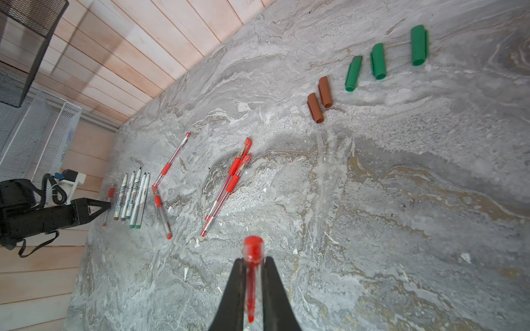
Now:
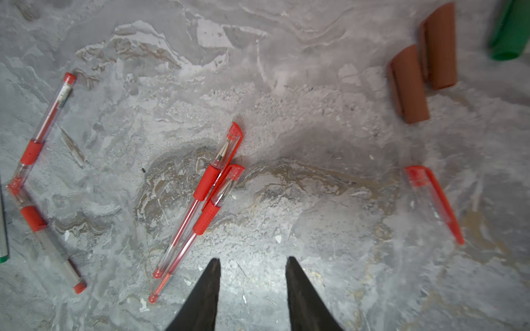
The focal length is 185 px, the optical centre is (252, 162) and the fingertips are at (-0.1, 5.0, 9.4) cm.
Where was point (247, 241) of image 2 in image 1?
[250, 194]
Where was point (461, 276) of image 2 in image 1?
[353, 192]
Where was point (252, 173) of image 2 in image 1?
[255, 159]
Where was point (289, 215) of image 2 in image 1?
[270, 176]
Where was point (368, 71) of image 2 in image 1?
[301, 106]
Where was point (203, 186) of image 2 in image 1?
[232, 167]
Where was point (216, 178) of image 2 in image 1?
[238, 163]
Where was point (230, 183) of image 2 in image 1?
[244, 164]
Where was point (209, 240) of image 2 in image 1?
[233, 197]
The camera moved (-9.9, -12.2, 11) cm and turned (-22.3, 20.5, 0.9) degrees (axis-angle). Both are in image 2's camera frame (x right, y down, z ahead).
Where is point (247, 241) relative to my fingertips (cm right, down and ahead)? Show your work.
Same point in image 1: (250, 194)
Lens distortion: small
Corrected for the turn = (250, 194) rotated by (22.3, -20.5, -0.9) degrees = (179, 120)
Parallax in y = 120 - 241 = -121 px
Pixels from centre = 120 - 162 = -42 px
Depth = (focal length · move down - pixels from centre · move ahead) / parallax = (185 · (-12.2) - (-42) · 11) / (-121) = (-2257 - (-462)) / (-121) = -1795 / (-121) = 14.8 cm
Right of the camera ≈ -0.3 cm
Down from the camera ≈ 5.9 cm
Offset = (right, down, depth) - fingertips = (-0.3, 5.9, 14.8) - (-0.1, 5.0, 9.4) = (-0.2, 0.9, 5.4) cm
Between the fingers? no
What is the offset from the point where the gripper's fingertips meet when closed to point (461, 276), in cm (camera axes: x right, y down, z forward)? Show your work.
Same point in image 1: (353, 192)
Lens distortion: small
Corrected for the turn = (353, 192) rotated by (22.3, -20.5, -0.9) degrees = (278, 118)
Parallax in x = 278 - 461 = -183 px
Pixels from centre = 278 - 252 = 26 px
Depth = (focal length · move right - pixels from centre · move ahead) / parallax = (185 · (-9.9) - 26 · 11) / (-183) = (-1831.5 - 286) / (-183) = -2117.5 / (-183) = 11.6 cm
Right of the camera ≈ 13.2 cm
Down from the camera ≈ 6.7 cm
Offset = (right, down, depth) - fingertips = (13.2, 6.7, 11.6) - (-0.1, 5.0, 9.4) = (13.3, 1.7, 2.2) cm
Between the fingers? no
